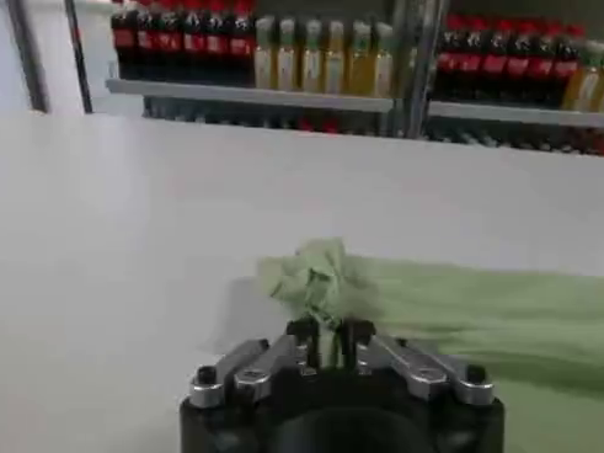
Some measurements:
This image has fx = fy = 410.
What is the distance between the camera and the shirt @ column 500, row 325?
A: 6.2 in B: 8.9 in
B
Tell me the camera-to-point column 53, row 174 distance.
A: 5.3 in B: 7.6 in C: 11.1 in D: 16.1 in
D
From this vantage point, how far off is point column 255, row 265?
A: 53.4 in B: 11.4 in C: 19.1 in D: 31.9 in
B
